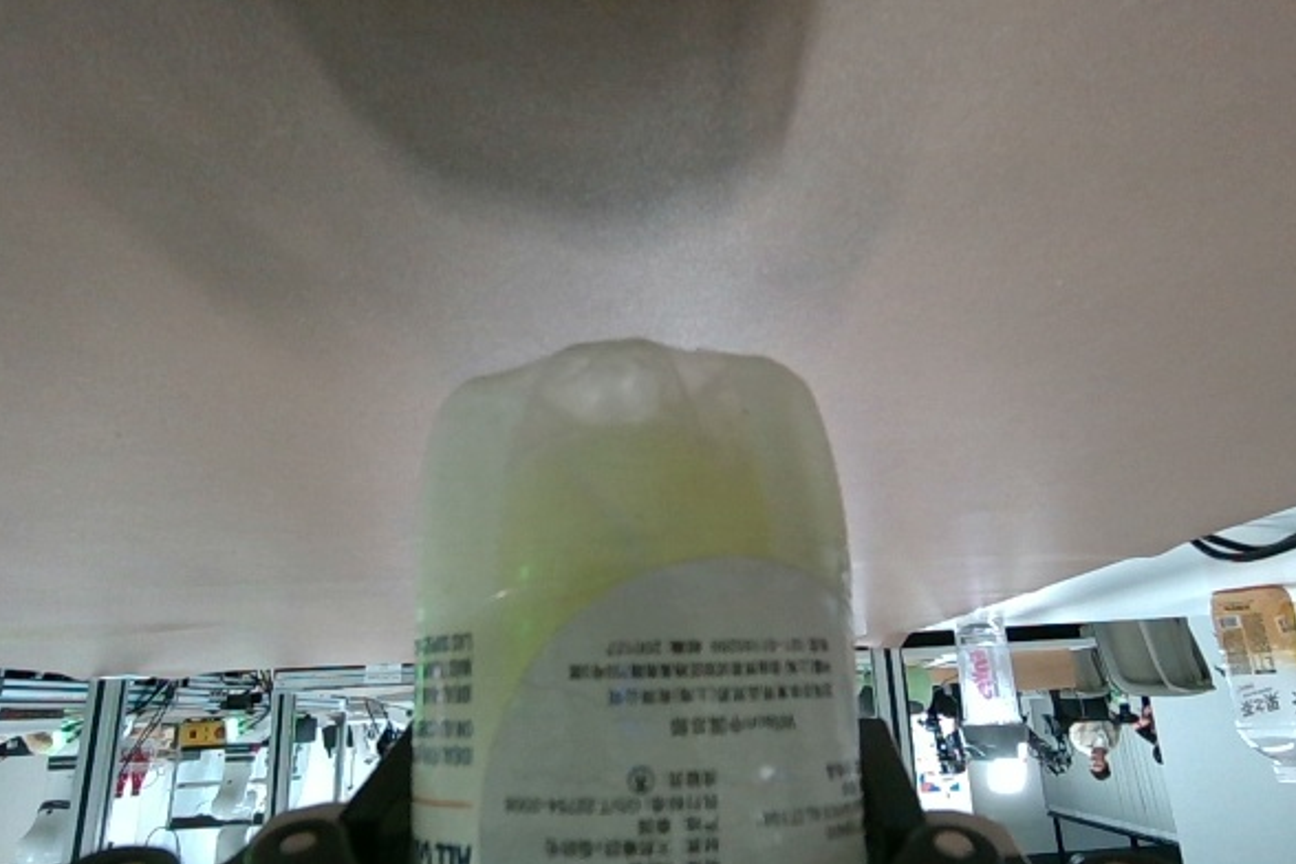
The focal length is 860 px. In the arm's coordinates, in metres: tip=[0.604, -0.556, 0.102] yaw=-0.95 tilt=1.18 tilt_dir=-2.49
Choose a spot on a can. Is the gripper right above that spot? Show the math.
Can: pixel (635, 666)
Where the gripper would land: (625, 280)
Gap right in the image ≈ 0.003 m
Gap up in the image ≈ 0.061 m, after correcting for the viewing angle (in raw pixels, the point is below the landing spot)
Image right, in the arm's axes = (cos(yaw), sin(yaw)) = (cos(-0.95), sin(-0.95)) = (0.582, -0.813)
Image up, in the arm's axes = (-sin(yaw), cos(yaw)) = (0.813, 0.582)
Move = gap right · image right + gap up · image up = 0.003 · (0.582, -0.813) + 0.061 · (0.813, 0.582) = (0.051, 0.033) m
Goal = tip + move = (0.604, -0.556) + (0.051, 0.033) = (0.655, -0.523) m
Distance to move = √(0.051² + 0.033²) = 0.061 m
Lined up (within 0.02 m)? 0.061 ≥ 0.02, so no
